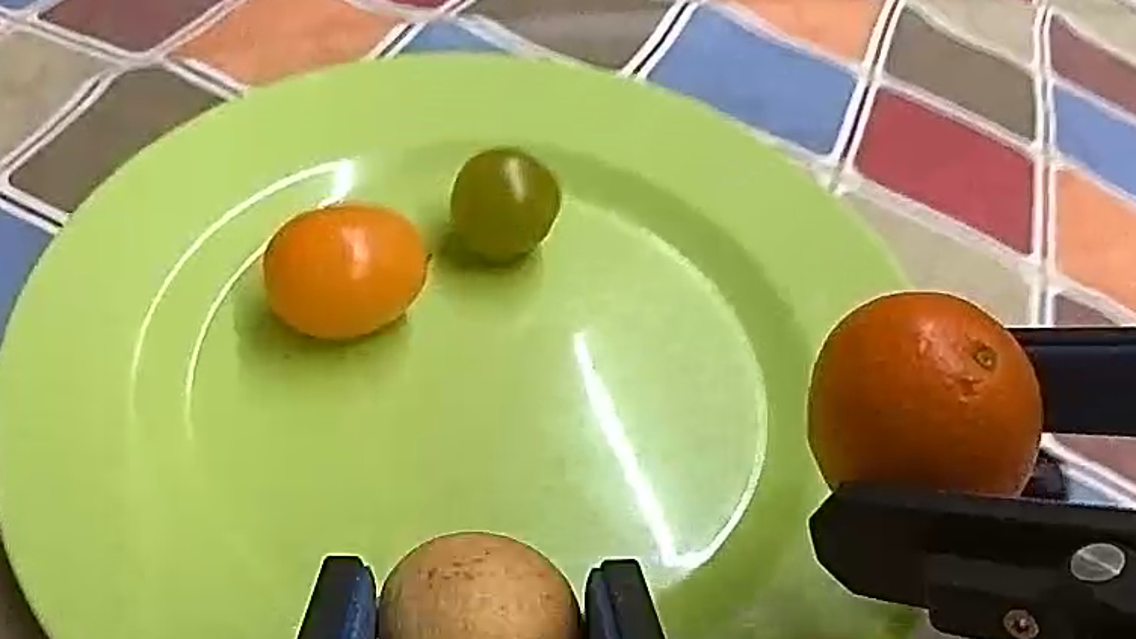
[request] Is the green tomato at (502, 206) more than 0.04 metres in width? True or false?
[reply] false
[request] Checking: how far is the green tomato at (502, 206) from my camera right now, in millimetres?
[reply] 219 millimetres
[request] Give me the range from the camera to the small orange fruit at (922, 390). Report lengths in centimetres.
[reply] 11.8 centimetres
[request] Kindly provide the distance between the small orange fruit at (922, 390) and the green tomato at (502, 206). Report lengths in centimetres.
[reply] 12.3 centimetres
